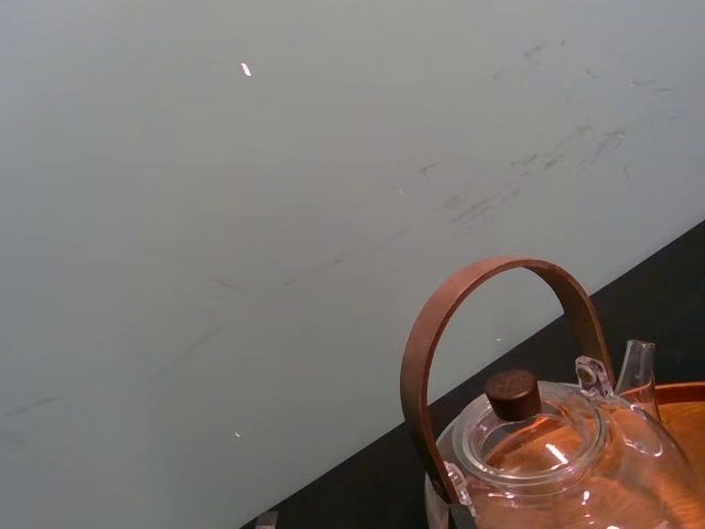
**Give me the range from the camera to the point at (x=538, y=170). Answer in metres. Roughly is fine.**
0.45 m

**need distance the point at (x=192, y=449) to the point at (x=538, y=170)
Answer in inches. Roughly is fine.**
17 in

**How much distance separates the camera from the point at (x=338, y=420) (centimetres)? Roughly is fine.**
44 cm

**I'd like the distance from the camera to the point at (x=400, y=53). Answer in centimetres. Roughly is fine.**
39 cm

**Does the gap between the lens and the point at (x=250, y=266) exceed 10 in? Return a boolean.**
true

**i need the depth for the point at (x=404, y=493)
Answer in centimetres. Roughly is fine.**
37 cm

